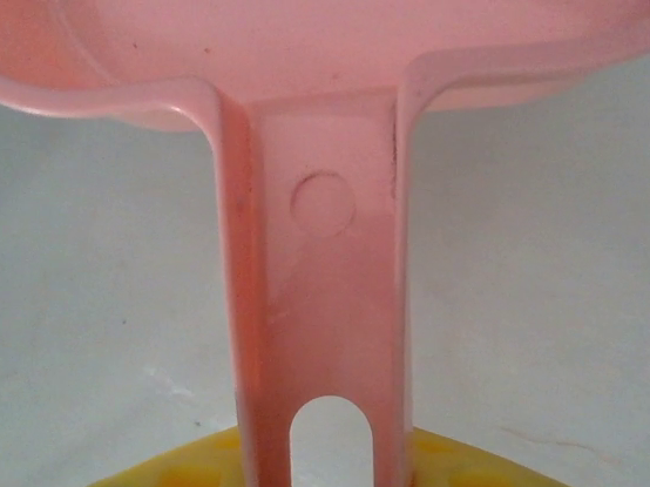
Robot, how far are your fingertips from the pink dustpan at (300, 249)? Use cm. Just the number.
4.5
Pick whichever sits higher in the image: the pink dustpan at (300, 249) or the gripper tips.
the pink dustpan at (300, 249)
